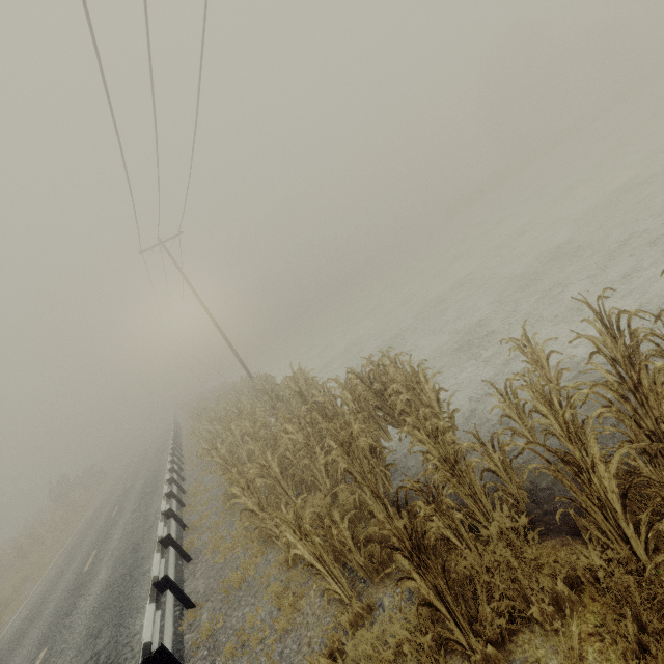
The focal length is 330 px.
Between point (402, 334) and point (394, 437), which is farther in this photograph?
point (402, 334)

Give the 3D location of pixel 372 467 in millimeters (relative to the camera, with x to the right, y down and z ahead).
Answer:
(778, 2571, 6305)

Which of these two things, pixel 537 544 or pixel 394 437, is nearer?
pixel 537 544

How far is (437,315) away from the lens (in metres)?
14.5

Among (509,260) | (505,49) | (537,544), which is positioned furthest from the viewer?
(505,49)

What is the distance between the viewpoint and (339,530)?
183 inches

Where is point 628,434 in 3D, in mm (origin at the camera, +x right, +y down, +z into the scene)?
(2795, 964, 3133)

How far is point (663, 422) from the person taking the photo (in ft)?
10.3

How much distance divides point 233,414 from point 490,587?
484 inches

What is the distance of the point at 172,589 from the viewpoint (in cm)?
652

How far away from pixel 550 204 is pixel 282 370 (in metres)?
23.1

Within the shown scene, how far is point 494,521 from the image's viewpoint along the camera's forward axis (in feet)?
12.4

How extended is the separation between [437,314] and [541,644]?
1242 centimetres

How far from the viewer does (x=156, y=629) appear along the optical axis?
554 cm

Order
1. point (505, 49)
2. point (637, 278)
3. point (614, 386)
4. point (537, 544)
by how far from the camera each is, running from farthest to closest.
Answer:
point (505, 49)
point (637, 278)
point (537, 544)
point (614, 386)

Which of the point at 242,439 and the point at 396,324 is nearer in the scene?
the point at 242,439

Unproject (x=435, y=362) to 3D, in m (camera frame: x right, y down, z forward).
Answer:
(3.26, 0.97, 10.48)

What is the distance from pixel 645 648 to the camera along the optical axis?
2.65 m
